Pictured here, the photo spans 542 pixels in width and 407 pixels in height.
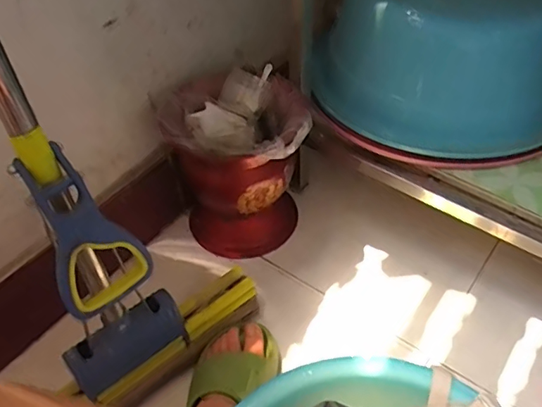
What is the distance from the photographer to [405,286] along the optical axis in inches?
31.36

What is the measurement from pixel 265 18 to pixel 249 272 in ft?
1.494

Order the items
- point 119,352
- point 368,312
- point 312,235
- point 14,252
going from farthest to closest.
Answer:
point 312,235 > point 368,312 > point 14,252 > point 119,352

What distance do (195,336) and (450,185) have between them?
42.6 centimetres

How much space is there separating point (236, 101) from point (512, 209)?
425mm

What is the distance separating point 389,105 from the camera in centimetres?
80.5

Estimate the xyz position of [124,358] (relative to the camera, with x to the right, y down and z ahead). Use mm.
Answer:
(-179, 189, 629)

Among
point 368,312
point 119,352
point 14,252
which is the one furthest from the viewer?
point 368,312

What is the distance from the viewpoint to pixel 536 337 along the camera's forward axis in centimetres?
73.1

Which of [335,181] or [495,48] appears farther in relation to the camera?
[335,181]

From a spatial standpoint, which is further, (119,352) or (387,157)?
(387,157)

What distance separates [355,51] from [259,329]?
17.62 inches

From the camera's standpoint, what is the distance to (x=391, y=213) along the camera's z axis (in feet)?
2.982

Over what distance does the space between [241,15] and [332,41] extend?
0.167 meters

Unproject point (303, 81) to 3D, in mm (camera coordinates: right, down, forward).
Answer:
(51, -189, 798)

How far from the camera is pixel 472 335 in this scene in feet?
2.420

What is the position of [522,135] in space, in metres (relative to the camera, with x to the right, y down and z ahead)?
(0.373, -0.101, 0.764)

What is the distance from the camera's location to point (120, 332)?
60.4 cm

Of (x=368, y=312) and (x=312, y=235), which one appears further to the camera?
(x=312, y=235)

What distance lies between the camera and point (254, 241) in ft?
2.916

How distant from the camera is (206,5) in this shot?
812mm

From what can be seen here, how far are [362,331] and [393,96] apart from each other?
1.184 ft

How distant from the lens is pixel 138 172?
81.1 centimetres
